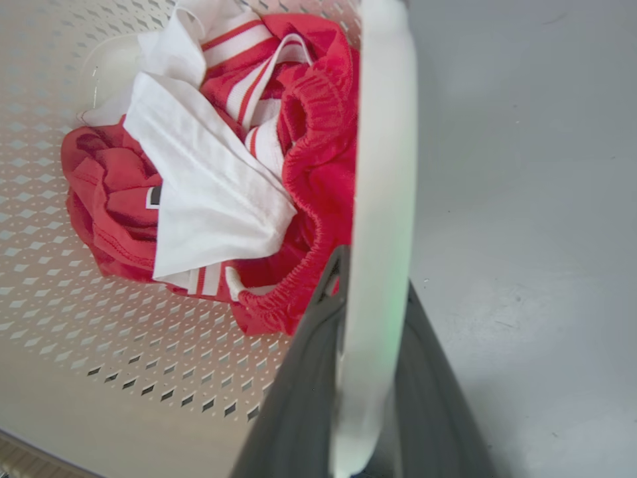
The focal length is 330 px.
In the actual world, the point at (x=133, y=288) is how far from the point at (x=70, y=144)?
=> 12.5cm
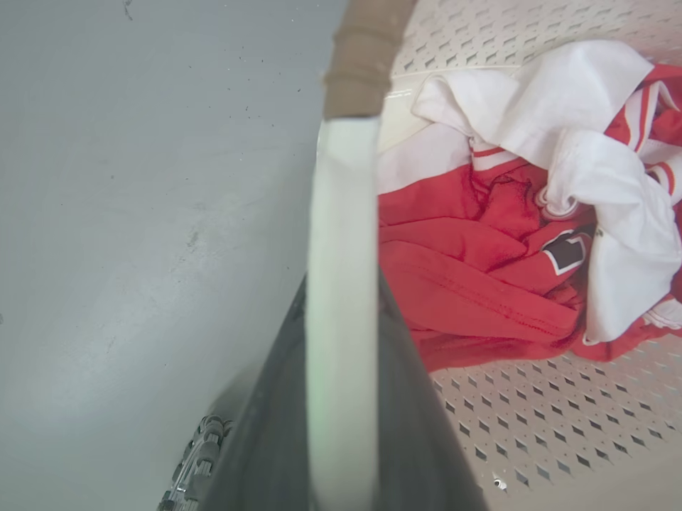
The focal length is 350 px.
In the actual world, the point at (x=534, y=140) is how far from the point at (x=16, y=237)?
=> 54.1cm
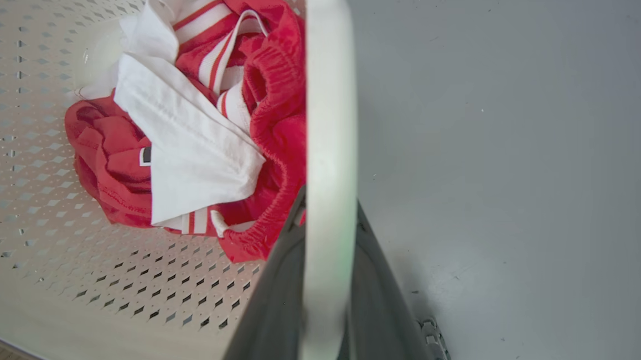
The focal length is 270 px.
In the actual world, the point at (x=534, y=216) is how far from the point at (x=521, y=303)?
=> 14.0cm
